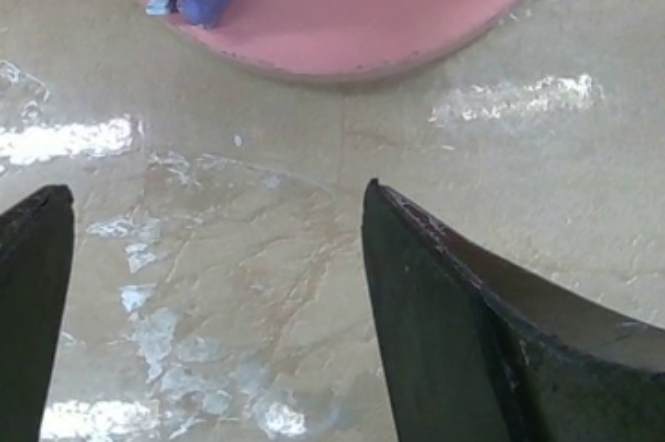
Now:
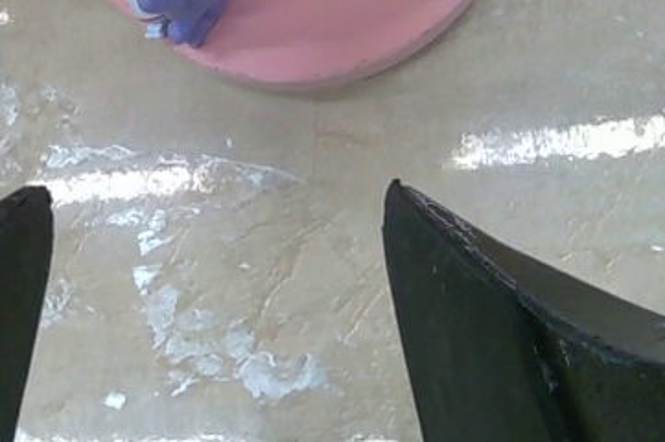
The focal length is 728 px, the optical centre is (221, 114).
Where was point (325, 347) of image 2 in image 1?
[354, 381]
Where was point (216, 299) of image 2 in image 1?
[223, 325]
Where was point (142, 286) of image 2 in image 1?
[132, 309]
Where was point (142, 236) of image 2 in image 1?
[132, 250]
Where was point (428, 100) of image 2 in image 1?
[474, 96]
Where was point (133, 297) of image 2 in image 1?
[121, 322]
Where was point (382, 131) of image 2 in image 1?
[420, 131]
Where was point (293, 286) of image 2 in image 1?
[316, 310]
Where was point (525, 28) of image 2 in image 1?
[587, 17]
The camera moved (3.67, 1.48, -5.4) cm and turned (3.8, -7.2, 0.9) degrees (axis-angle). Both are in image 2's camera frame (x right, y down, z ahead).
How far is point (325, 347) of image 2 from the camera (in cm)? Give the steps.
Match in image 1: (354, 381)
Lens distortion: small
Without the rotation = (354, 381) rotated by (-3.8, 7.2, -0.9) degrees = (461, 444)
Shift in x = 461 - 325 = 136 px
Pixels from centre = 461 - 221 = 240 px
Depth = (focal length · move right - pixels from centre · move ahead) / shift = (728 · 3.67 - 240 · (-5.4)) / 136 = (2671.76 - (-1296)) / 136 = 3967.76 / 136 = 29.2 cm
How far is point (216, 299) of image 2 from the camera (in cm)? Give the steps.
Match in image 1: (223, 325)
Lens distortion: small
Without the rotation = (223, 325) rotated by (-3.8, 7.2, -0.9) degrees = (320, 380)
Shift in x = 320 - 216 = 104 px
Pixels from centre = 320 - 221 = 99 px
Depth = (focal length · move right - pixels from centre · move ahead) / shift = (728 · 3.67 - 99 · (-5.4)) / 104 = (2671.76 - (-534.6)) / 104 = 3206.36 / 104 = 30.8 cm
